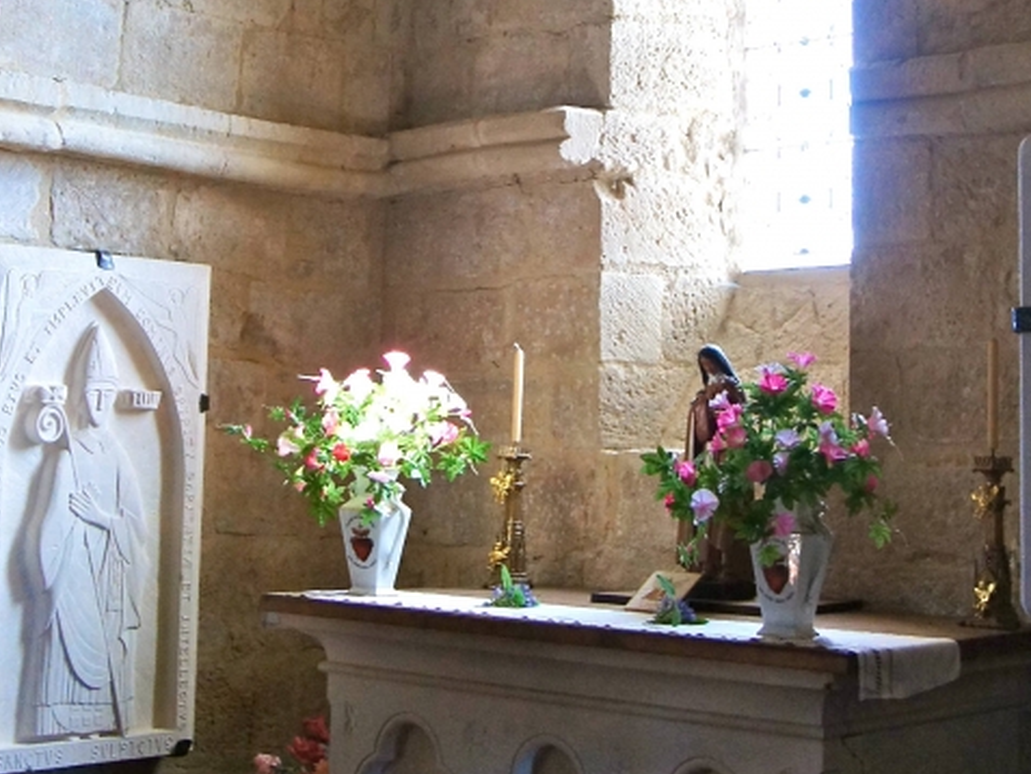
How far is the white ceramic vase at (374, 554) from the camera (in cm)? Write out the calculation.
Edges: (374, 509), (374, 596)
True size ~ 23.4 cm
Apparent size = 596 - 509 = 87 px
Focal length ~ 2040 px
Distance = focal length * true size / apparent size = 2040 * 23.4 / 87 = 548.7 cm
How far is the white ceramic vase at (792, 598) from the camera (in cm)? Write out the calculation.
Edges: (797, 530), (796, 642)
True size ~ 23.8 cm
Apparent size = sqrt((797 - 796)**2 + (642 - 530)**2) = 112 px
Distance = focal length * true size / apparent size = 2040 * 23.8 / 112 = 433.5 cm
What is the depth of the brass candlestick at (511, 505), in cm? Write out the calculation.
Edges: (514, 442), (514, 581)
True size ~ 37.1 cm
Apparent size = 581 - 442 = 139 px
Distance = focal length * true size / apparent size = 2040 * 37.1 / 139 = 544.5 cm
